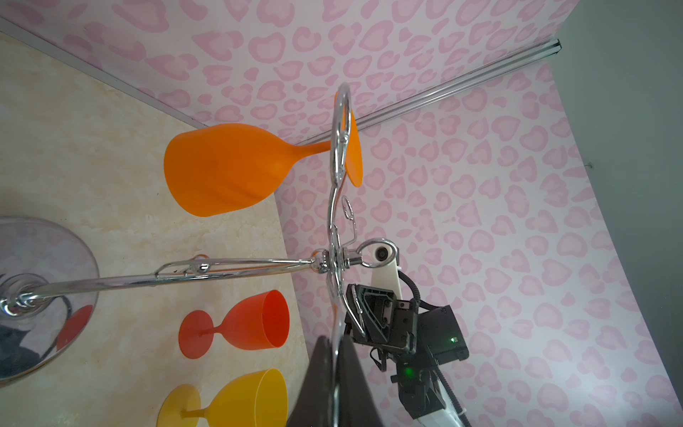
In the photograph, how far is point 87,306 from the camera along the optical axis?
0.294 m

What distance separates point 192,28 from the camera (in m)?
0.390

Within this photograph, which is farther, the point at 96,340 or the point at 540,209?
the point at 540,209

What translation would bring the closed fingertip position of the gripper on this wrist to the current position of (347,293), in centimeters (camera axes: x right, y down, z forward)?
(2.0, 4.7, 21.8)

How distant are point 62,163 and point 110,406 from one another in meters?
0.295

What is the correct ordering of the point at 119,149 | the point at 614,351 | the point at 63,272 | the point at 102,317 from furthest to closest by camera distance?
the point at 614,351 > the point at 119,149 > the point at 102,317 > the point at 63,272

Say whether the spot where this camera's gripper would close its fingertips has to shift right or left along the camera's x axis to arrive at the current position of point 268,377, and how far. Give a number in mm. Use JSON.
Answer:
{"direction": "left", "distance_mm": 93}

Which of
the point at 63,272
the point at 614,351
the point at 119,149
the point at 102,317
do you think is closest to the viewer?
the point at 63,272

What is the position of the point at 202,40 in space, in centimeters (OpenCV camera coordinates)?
(-22.4, -27.9, 41.3)

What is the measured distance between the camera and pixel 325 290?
855 mm

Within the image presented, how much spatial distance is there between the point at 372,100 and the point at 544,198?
22.68 inches

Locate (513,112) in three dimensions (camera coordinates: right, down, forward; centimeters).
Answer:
(55.0, -28.6, 72.5)

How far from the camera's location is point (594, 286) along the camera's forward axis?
663mm

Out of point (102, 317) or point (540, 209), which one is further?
point (540, 209)

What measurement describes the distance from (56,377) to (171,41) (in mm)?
459

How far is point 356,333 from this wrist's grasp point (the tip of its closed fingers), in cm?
25.2

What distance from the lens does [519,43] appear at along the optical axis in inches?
26.29

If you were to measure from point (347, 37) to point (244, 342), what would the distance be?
0.565 meters

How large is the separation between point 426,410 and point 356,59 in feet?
2.152

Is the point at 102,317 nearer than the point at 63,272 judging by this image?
No

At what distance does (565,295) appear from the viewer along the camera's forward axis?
0.679 m

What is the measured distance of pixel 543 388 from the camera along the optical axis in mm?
674

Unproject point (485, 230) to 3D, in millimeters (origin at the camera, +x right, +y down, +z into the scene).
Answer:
(474, 48, 738)

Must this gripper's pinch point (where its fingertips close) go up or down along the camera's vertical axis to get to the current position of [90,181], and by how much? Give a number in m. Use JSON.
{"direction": "up", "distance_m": 0.093}

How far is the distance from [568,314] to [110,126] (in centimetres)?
113.4

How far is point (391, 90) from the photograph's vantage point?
0.713 m

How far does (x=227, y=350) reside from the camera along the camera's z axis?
487 mm
